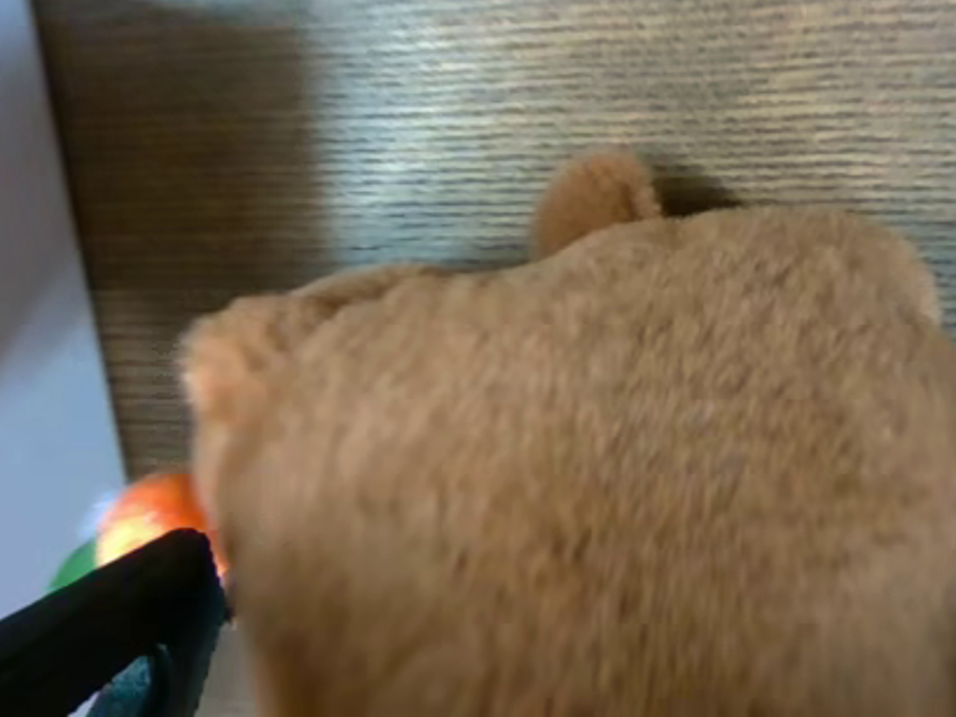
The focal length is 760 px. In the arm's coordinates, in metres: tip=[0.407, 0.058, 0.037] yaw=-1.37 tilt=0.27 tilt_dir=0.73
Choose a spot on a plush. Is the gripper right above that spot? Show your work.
Plush: at (608, 479)
Going straight down, the gripper lands at: (621, 429)
Offset right in the picture: about 0.005 m
Offset up in the picture: about 0.023 m (measured in the arm's xy plane; from this camera angle, the point appears below the landing spot)
Picture right, in the arm's axes = (cos(yaw), sin(yaw)) = (cos(-1.37), sin(-1.37)) = (0.199, -0.980)
Picture up, in the arm's axes = (-sin(yaw), cos(yaw)) = (0.980, 0.199)
Move = offset right * picture right + offset up * picture up = 0.005 * (0.199, -0.980) + 0.023 * (0.980, 0.199) = (0.024, 0.000) m
Goal = tip + move = (0.407, 0.058) + (0.024, 0.000) = (0.431, 0.058) m
Distance to move = sqrt(0.024^2 + 0.000^2) = 0.024 m
Lined up (within 0.02 m)? 0.024 >= 0.02, so no
